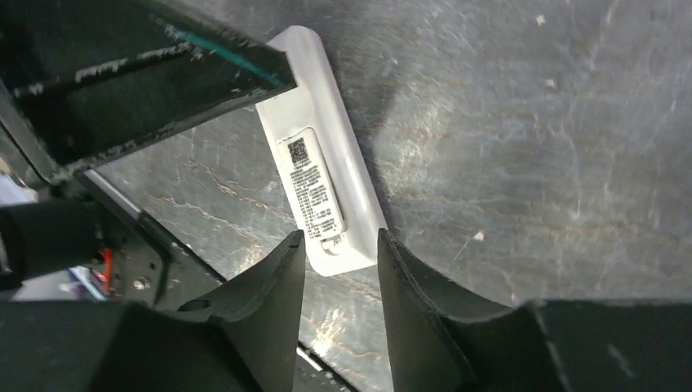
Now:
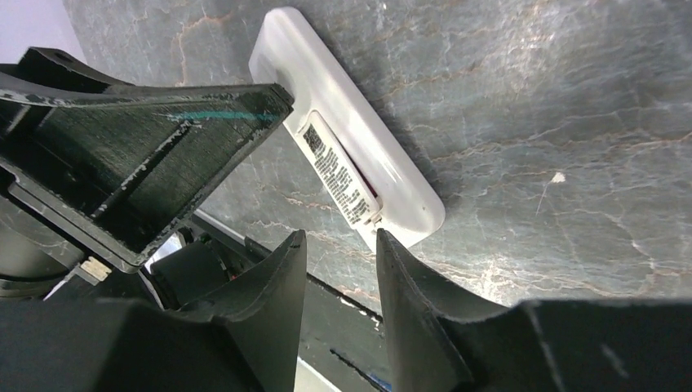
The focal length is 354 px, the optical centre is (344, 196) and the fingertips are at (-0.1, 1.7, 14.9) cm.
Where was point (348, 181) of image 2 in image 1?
[323, 199]
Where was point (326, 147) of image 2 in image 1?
[311, 163]
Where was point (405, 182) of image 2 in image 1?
[369, 212]
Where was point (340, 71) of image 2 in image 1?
[338, 95]
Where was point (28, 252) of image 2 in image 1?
out of view
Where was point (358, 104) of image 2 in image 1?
[347, 130]
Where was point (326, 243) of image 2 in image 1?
[246, 239]
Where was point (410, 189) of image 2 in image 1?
[372, 218]
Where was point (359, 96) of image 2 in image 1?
[348, 124]
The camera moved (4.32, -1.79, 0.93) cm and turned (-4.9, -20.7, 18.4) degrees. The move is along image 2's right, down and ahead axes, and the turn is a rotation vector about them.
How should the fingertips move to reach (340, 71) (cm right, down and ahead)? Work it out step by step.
Match in image 1: (338, 95)
Lens distortion: small
With the camera's turn undone = (338, 95) rotated by (4.9, 20.7, -18.4) degrees = (430, 42)
Parallax in x = 430 - 340 = 90 px
Pixels from centre = 430 - 344 = 86 px
Depth = (focal length × move right - pixels from centre × move ahead) / parallax = (354 × 4.32 - 86 × 0.93) / 90 = (1529.28 - 79.98) / 90 = 1449.3 / 90 = 16.1 cm
Right of the camera = (x - centre x) × depth / focal length = (340 - 344) × 16.1 / 354 = -0.2 cm
Down from the camera = (y - centre y) × depth / focal length = (71 - 196) × 16.1 / 354 = -5.7 cm
From the fingertips = (right, down, depth) - fingertips = (-0.2, -5.7, 16.1) - (-0.1, 1.7, 14.9) = (-0.1, -7.4, 1.2) cm
Between the fingers? no
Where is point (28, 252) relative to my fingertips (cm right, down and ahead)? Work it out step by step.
Match in image 1: out of view, so can't triangulate
Estimated depth ≈ 14.4 cm
Right of the camera = (x - centre x) × depth / focal length = (28 - 344) × 14.4 / 354 = -12.9 cm
Down from the camera = (y - centre y) × depth / focal length = (252 - 196) × 14.4 / 354 = 2.3 cm
From the fingertips = (right, down, depth) - fingertips = (-12.9, 2.3, 14.4) - (-0.1, 1.7, 14.9) = (-12.8, 0.6, -0.5) cm
Between the fingers? no
